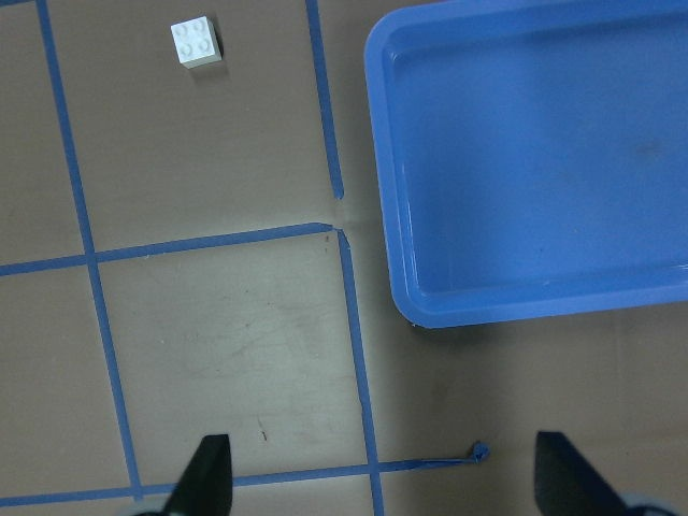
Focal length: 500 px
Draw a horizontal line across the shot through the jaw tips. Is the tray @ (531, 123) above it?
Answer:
yes
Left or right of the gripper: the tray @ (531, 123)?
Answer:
right
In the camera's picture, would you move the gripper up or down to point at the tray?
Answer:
up
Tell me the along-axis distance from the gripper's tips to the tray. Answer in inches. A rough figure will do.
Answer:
11
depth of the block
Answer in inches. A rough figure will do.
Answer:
17
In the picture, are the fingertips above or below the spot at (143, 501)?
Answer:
above
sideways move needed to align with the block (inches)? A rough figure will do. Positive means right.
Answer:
-6
